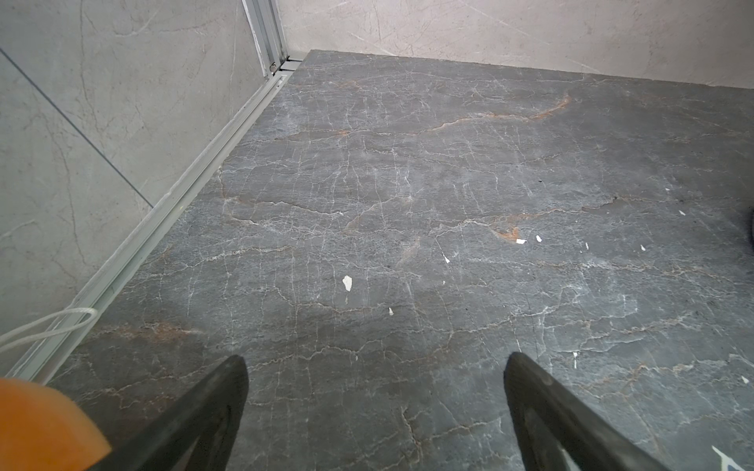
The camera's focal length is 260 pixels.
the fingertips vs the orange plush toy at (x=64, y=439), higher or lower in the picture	higher
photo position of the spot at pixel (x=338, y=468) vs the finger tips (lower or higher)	lower
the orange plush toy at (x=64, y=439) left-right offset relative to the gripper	left by 10 centimeters
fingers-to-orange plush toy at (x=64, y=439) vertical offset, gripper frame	down by 1 centimeter
